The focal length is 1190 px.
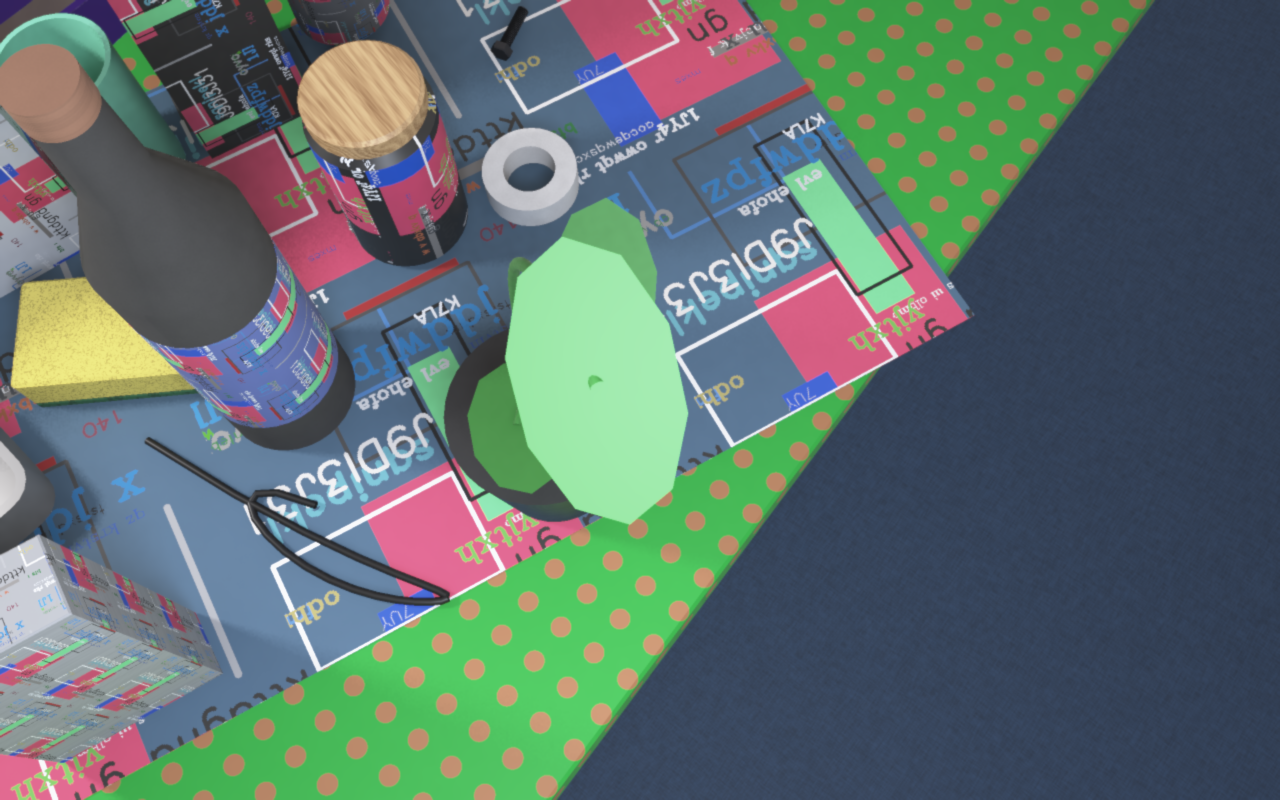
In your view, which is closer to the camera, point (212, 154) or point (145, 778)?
point (145, 778)

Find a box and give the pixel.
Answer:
[86,652]

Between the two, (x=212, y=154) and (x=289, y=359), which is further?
(x=212, y=154)

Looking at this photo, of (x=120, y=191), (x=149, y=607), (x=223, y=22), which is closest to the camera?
(x=120, y=191)

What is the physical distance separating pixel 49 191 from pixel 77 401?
0.397 ft

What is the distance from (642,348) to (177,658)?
1.282ft

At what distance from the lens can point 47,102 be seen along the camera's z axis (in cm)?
41.4

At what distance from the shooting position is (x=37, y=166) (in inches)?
25.90

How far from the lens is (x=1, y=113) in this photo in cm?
61.8

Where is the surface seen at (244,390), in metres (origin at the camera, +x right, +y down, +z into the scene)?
(-0.199, -0.005, 0.598)

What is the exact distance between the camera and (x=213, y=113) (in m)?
0.721

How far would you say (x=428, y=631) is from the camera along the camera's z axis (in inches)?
25.50

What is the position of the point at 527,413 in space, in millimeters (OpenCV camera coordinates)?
(-29, 3, 304)

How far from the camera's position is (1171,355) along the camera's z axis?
160.1 centimetres

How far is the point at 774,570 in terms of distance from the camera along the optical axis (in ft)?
4.953

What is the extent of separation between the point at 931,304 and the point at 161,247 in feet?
1.414

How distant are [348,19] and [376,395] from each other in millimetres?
249

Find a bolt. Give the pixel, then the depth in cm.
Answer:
(509, 35), 77.3 cm

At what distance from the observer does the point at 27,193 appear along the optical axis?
0.669 meters
